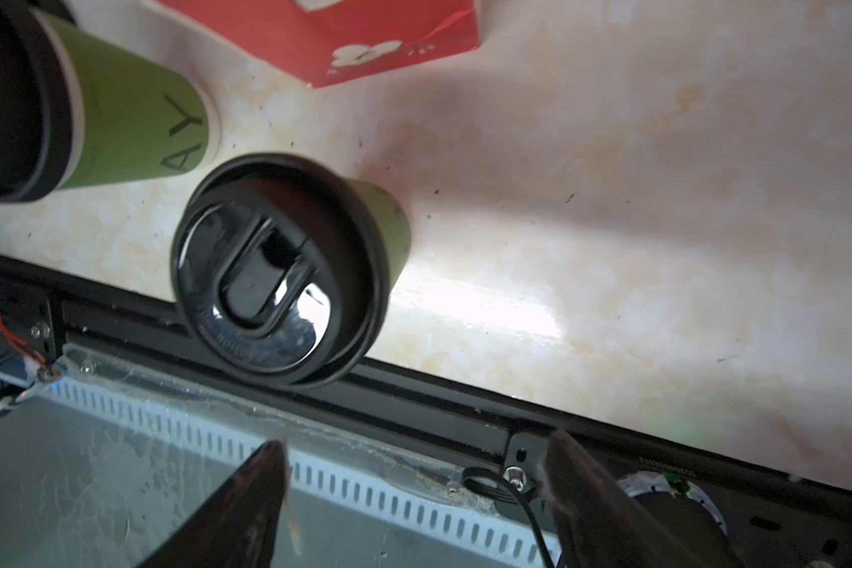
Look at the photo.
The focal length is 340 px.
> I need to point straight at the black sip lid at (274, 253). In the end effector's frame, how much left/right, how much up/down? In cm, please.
Move the gripper 4.7 cm to the left and 3.7 cm up.
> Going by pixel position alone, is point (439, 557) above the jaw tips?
No.
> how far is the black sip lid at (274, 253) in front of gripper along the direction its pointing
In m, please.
Still 0.043 m.
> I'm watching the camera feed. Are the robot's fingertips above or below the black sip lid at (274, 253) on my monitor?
In the camera image, the robot's fingertips are below the black sip lid at (274, 253).
